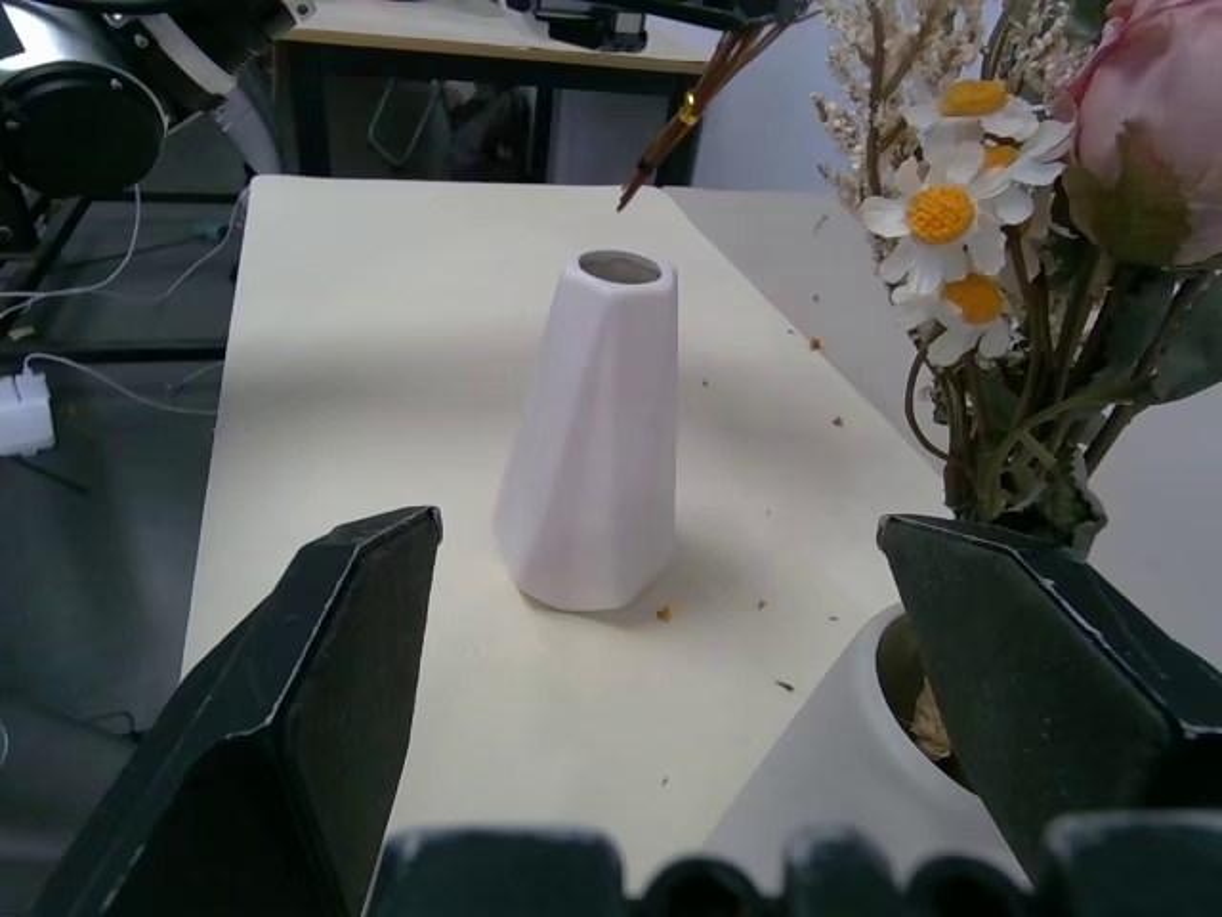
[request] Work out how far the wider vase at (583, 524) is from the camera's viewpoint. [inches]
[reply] About 11.7 inches.
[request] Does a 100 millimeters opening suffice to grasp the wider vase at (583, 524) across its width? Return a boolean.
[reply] True
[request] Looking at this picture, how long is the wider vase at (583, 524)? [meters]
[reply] About 0.146 meters.
